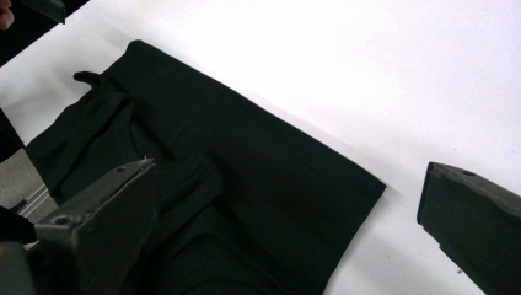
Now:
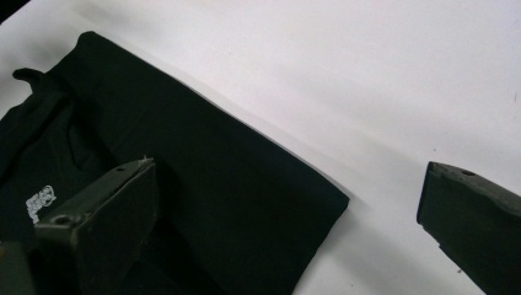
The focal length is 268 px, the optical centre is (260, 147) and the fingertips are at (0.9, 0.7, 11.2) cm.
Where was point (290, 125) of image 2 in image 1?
[328, 126]
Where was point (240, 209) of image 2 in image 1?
[289, 195]
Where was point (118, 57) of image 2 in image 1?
[166, 63]
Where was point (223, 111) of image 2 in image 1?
[268, 113]
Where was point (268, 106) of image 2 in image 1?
[308, 109]
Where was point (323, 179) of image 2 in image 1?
[361, 170]
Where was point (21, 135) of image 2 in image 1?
[88, 129]
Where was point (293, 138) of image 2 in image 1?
[331, 136]
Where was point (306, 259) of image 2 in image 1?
[349, 236]
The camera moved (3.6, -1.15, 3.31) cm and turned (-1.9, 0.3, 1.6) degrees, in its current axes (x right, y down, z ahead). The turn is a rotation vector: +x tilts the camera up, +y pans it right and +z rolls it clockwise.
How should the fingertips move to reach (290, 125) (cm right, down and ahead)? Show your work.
Match in image 1: (328, 126)
Lens distortion: small
Without the rotation = (328, 126) rotated by (1.9, -0.3, -1.6) degrees = (326, 115)
Parallax in x = 326 - 290 = 36 px
Pixels from centre = 326 - 260 = 66 px
Depth = (focal length × move right - pixels from centre × move ahead) / parallax = (268 × 3.6 - 66 × 3.31) / 36 = (964.8 - 218.46) / 36 = 746.34 / 36 = 20.7 cm
Right of the camera = (x - centre x) × depth / focal length = (290 - 260) × 20.7 / 268 = 2.3 cm
Down from the camera = (y - centre y) × depth / focal length = (125 - 147) × 20.7 / 268 = -1.7 cm
Offset = (right, down, depth) - fingertips = (2.3, -1.7, 20.7) - (0.9, 0.7, 11.2) = (1.4, -2.4, 9.5) cm
Is that point where the fingertips would close? no
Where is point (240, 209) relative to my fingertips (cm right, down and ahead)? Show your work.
Match in image 1: (289, 195)
Lens distortion: small
Without the rotation = (289, 195) rotated by (1.9, -0.3, -1.6) degrees = (289, 185)
Parallax in x = 289 - 240 = 49 px
Pixels from centre = 289 - 260 = 29 px
Depth = (focal length × move right - pixels from centre × move ahead) / parallax = (268 × 3.6 - 29 × 3.31) / 49 = (964.8 - 95.99) / 49 = 868.81 / 49 = 17.7 cm
Right of the camera = (x - centre x) × depth / focal length = (240 - 260) × 17.7 / 268 = -1.3 cm
Down from the camera = (y - centre y) × depth / focal length = (209 - 147) × 17.7 / 268 = 4.1 cm
Offset = (right, down, depth) - fingertips = (-1.3, 4.1, 17.7) - (0.9, 0.7, 11.2) = (-2.2, 3.4, 6.5) cm
Is that point where the fingertips would close? no
